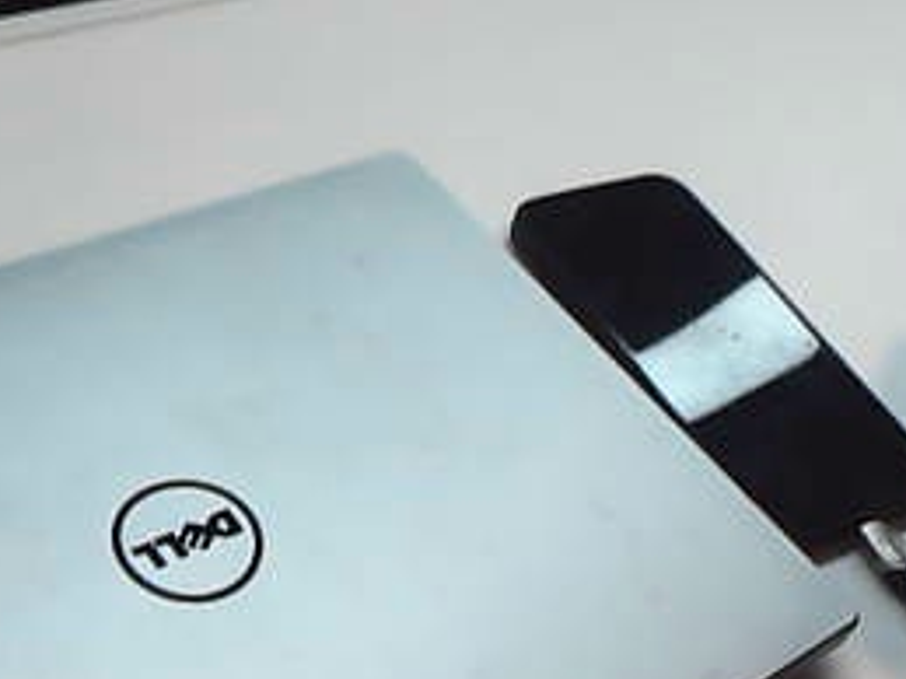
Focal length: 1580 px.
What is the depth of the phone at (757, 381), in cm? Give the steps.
True size ~ 16.6 cm
Opposite edges: (569, 193), (900, 524)
Size in the image = sqrt((900 - 569)**2 + (524 - 193)**2) = 468 px
Distance from the camera = focal length * true size / size in the image = 1580 * 16.6 / 468 = 56.0 cm
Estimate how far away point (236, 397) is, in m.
0.463
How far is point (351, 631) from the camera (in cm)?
41.4
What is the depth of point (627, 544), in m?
0.459
